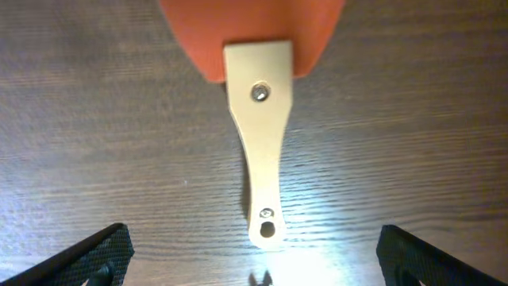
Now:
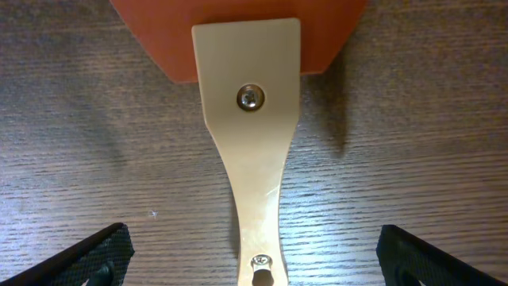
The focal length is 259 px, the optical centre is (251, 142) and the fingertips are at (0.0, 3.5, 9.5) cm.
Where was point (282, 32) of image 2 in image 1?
[281, 50]
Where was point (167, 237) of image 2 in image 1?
[194, 201]
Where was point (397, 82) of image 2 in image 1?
[356, 82]
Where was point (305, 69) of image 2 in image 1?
[296, 74]
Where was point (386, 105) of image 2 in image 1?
[350, 98]
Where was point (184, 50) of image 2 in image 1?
[218, 60]
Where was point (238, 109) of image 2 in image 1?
[252, 100]
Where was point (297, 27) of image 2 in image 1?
[290, 47]
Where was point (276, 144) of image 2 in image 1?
[277, 124]
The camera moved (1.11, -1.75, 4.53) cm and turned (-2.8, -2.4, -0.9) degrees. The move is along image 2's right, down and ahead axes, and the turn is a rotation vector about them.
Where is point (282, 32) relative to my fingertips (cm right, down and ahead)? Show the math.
In image 1: (281, 50)
Lens distortion: small, but the parallax is too slight for a reliable depth
Estimated depth ≈ 8.0 cm
Right of the camera = (x - centre x) × depth / focal length = (282 - 251) × 8.0 / 259 = 1.0 cm
Down from the camera = (y - centre y) × depth / focal length = (32 - 142) × 8.0 / 259 = -3.4 cm
Offset = (right, down, depth) - fingertips = (1.0, -3.4, 8.0) - (0.0, 3.5, 9.5) = (1.0, -6.9, -1.5) cm
Between the fingers? no
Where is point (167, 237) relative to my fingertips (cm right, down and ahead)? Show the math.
In image 1: (194, 201)
Lens distortion: small
Without the rotation = (194, 201) rotated by (2.8, 2.4, 0.9) degrees = (205, 187)
Shift in y = 187 - 237 = -50 px
Pixels from centre = 187 - 142 = 45 px
Depth = (focal length × move down - pixels from centre × move ahead) / shift = (259 × (-1.75) - 45 × 4.53) / (-50) = (-453.25 - 203.85) / (-50) = -657.1 / (-50) = 13.1 cm
Right of the camera = (x - centre x) × depth / focal length = (167 - 251) × 13.1 / 259 = -4.2 cm
Down from the camera = (y - centre y) × depth / focal length = (237 - 142) × 13.1 / 259 = 4.8 cm
Offset = (right, down, depth) - fingertips = (-4.2, 4.8, 13.1) - (0.0, 3.5, 9.5) = (-4.2, 1.3, 3.6) cm
Between the fingers? no
